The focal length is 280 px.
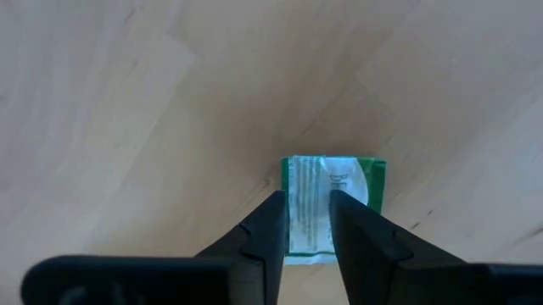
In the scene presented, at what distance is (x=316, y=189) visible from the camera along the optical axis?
10.0 cm

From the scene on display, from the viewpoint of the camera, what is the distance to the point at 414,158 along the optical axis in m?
0.105

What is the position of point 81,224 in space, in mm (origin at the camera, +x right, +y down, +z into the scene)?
(-84, 30, 119)

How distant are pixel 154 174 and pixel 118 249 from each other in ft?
0.141

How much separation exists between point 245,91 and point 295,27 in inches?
1.06

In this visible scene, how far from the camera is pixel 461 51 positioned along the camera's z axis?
92 millimetres

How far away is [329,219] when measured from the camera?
102mm

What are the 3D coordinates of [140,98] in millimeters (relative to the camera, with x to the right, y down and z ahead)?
(-49, -21, 100)

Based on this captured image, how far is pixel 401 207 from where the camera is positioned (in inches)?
4.40

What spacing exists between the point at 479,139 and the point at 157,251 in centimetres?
13.9

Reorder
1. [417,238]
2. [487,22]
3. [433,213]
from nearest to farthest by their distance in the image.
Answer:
[417,238], [487,22], [433,213]

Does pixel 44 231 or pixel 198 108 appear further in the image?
pixel 44 231

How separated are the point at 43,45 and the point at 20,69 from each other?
0.044 ft

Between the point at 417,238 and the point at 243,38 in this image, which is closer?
the point at 417,238

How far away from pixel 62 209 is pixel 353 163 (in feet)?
0.401

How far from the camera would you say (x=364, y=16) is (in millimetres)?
89

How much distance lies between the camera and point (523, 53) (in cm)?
9.1

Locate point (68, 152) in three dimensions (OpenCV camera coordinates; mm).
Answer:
(-82, -1, 108)

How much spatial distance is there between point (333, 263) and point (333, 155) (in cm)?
4.4

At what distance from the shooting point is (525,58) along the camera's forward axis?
0.301ft

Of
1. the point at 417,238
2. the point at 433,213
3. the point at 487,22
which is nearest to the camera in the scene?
the point at 417,238

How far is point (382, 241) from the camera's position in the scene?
0.065 meters

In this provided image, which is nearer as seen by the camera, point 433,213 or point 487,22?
point 487,22
